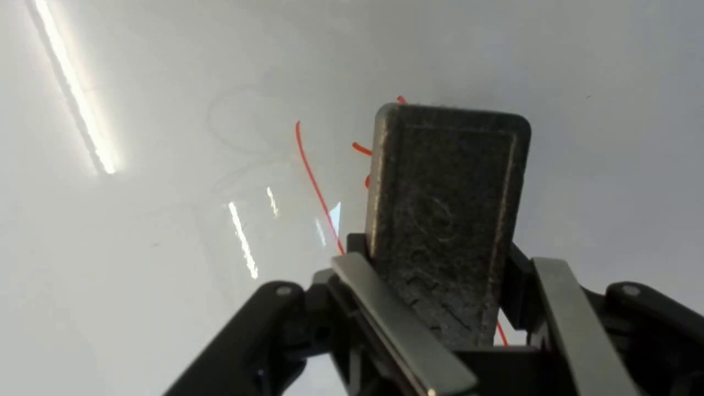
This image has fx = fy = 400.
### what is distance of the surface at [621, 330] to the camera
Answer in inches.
I'd estimate 4.4 in.

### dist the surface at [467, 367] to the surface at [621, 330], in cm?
Around 6.6 cm.

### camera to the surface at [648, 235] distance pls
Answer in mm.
That's 262 mm.

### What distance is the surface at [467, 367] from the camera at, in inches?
Approximately 2.9 in.

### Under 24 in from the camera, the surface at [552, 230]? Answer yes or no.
Yes

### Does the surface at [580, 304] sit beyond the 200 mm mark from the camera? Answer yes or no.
No

